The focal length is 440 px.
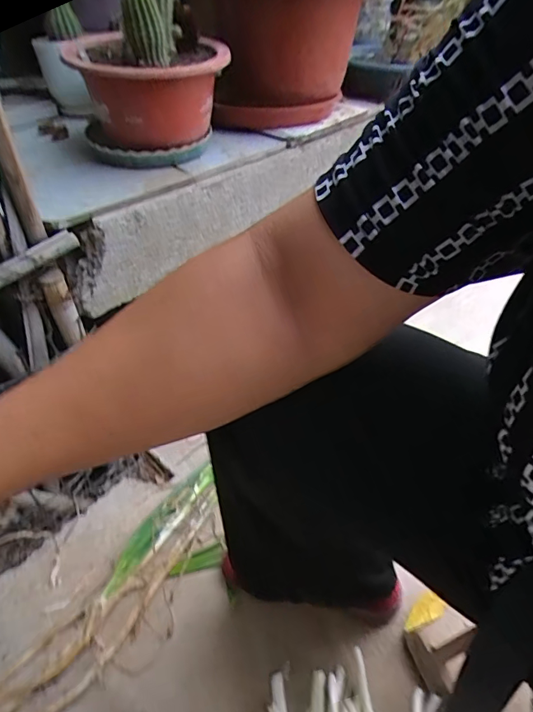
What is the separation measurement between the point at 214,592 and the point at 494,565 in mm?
439

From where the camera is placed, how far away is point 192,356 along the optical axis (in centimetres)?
23.4

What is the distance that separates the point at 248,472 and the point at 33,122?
0.643 m

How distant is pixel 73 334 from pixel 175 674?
433mm

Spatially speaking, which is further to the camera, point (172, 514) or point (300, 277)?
point (172, 514)

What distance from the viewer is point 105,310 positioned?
0.559 m

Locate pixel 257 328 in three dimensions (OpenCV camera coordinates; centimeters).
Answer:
(-0.5, -1.4, 23.3)

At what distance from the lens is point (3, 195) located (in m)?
0.455

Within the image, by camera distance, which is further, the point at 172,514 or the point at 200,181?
the point at 172,514

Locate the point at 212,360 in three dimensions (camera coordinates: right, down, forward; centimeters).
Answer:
(-2.9, 0.2, 23.6)

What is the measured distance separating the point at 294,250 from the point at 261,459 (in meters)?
0.241

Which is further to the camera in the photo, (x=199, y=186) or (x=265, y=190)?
(x=265, y=190)

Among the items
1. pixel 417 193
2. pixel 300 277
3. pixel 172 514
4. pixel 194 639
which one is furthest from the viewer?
pixel 172 514

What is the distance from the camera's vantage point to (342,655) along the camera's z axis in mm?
547

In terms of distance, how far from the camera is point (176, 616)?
57.6 cm

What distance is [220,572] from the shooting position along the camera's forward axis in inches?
24.30

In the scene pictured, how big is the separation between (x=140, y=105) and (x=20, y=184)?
174mm

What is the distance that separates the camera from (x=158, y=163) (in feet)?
1.916

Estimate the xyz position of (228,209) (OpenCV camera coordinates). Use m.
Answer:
(-0.055, -0.209, 0.630)

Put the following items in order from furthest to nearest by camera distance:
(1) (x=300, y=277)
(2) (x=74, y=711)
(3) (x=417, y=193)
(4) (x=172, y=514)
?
(4) (x=172, y=514)
(2) (x=74, y=711)
(1) (x=300, y=277)
(3) (x=417, y=193)

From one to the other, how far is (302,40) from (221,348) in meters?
0.580

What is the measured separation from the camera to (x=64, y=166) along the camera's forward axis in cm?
60.3

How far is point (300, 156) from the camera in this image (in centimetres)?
69.2
